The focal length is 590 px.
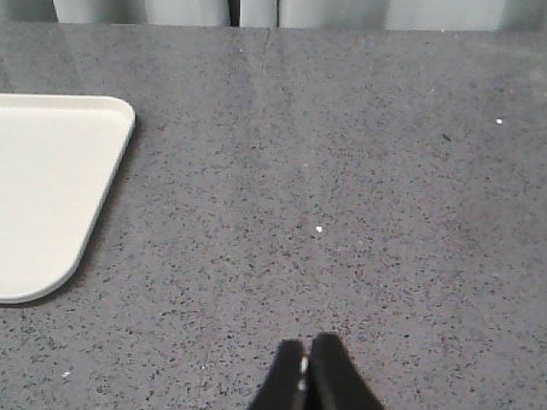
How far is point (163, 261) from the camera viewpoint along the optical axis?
1.336 ft

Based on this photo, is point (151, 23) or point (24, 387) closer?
point (24, 387)

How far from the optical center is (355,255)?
0.404 meters

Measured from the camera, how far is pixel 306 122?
1.702 feet

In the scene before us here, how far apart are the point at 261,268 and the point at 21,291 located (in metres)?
0.153

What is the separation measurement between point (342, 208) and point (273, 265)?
0.246 ft

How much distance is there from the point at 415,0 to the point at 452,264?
0.368 m

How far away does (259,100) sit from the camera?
54.6cm

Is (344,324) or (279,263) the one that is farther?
(279,263)

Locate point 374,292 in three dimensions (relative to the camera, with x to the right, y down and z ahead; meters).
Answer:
(0.066, 0.057, 0.380)

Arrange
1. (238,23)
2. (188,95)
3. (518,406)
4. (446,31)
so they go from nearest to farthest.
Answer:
1. (518,406)
2. (188,95)
3. (446,31)
4. (238,23)

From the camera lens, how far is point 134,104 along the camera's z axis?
547 mm

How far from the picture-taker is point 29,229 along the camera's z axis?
1.413ft

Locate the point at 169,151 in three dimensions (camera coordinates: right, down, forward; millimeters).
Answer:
(-85, -44, 495)

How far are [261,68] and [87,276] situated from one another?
0.928 ft

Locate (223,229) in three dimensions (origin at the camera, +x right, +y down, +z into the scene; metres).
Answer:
(-0.035, 0.018, 0.426)

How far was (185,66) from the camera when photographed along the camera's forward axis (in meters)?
0.592

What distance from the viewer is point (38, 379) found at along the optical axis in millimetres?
345

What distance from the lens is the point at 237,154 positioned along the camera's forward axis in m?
0.489

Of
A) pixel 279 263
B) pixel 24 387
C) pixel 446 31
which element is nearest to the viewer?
pixel 24 387

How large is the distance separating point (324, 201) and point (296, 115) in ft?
0.381

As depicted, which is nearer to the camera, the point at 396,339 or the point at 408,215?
the point at 396,339

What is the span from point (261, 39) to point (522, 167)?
0.302 m
